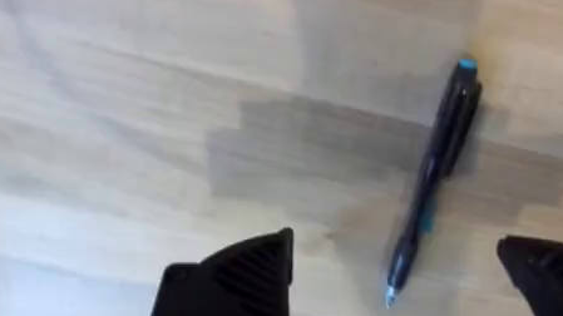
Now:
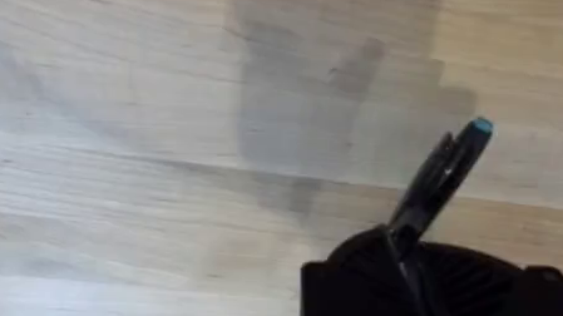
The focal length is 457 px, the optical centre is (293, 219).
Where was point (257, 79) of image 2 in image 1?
out of view
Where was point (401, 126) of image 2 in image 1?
[436, 45]
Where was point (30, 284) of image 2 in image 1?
[10, 203]
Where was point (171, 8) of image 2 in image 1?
out of view
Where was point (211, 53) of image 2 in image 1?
out of view
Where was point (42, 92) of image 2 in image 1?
out of view
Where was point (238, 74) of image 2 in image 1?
out of view
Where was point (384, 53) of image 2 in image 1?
out of view
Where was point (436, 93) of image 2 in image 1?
[480, 7]
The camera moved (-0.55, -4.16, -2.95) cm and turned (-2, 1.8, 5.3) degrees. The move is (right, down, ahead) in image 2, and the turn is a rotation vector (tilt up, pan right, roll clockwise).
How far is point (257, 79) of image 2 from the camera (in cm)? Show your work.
Match in image 1: out of view, so can't triangulate
Depth ≈ 21.3 cm
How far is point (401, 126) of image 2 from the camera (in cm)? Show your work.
Match in image 1: (436, 45)
Lens distortion: small
With the camera's turn undone = (436, 45) rotated by (2, -1.8, -5.3) degrees = (405, 16)
Disparity in y = 16 − 126 = -110 px
Pixels from centre = 16 − 219 = -203 px
Depth = (focal length × move down − pixels from centre × move ahead) ÷ disparity = (457 × (-4.16) − (-203) × (-2.95)) ÷ (-110) = (-1901.12 − 598.85) ÷ (-110) = -2499.97 ÷ (-110) = 22.7 cm
